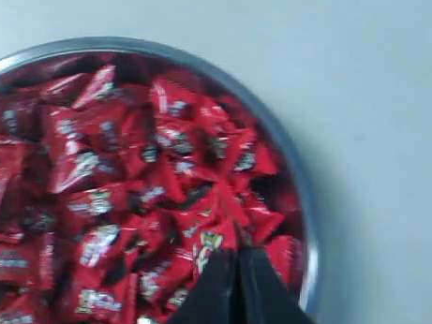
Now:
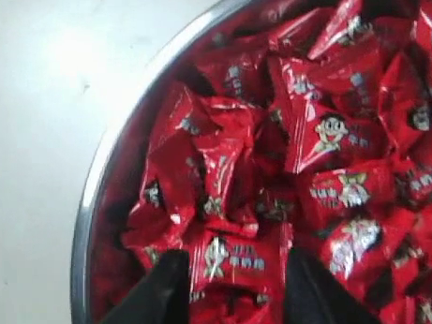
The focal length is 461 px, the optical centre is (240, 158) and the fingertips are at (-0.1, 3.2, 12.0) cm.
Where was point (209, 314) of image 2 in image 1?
out of view
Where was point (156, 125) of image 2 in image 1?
out of view
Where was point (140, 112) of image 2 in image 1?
out of view
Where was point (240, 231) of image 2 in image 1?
[7, 240]
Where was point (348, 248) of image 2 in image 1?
[95, 246]
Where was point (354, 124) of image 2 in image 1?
[104, 156]
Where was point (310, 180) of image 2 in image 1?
[68, 198]
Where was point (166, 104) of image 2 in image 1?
out of view
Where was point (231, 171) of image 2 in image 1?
[2, 193]
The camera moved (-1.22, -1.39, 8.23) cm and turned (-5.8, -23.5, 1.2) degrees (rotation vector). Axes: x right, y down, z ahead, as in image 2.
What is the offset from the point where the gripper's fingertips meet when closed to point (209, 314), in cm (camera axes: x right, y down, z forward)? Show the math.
Match in image 1: out of view, so can't triangulate
Depth by eye ≈ 19.2 cm
Right of the camera = (x - centre x) * depth / focal length = (209 - 240) * 19.2 / 461 = -1.3 cm
Down from the camera = (y - centre y) * depth / focal length = (314 - 158) * 19.2 / 461 = 6.5 cm
Offset = (right, down, depth) - fingertips = (-1.3, 6.5, 19.2) - (-0.1, 3.2, 12.0) = (-1.2, 3.3, 7.2) cm
Between the fingers? no
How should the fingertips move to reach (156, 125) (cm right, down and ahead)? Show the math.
Match in image 1: out of view, so can't triangulate
Depth by eye ≈ 20.4 cm
Right of the camera = (x - centre x) * depth / focal length = (156 - 240) * 20.4 / 461 = -3.7 cm
Down from the camera = (y - centre y) * depth / focal length = (125 - 158) * 20.4 / 461 = -1.5 cm
Offset = (right, down, depth) - fingertips = (-3.7, -1.5, 20.4) - (-0.1, 3.2, 12.0) = (-3.6, -4.7, 8.4) cm
Between the fingers? no
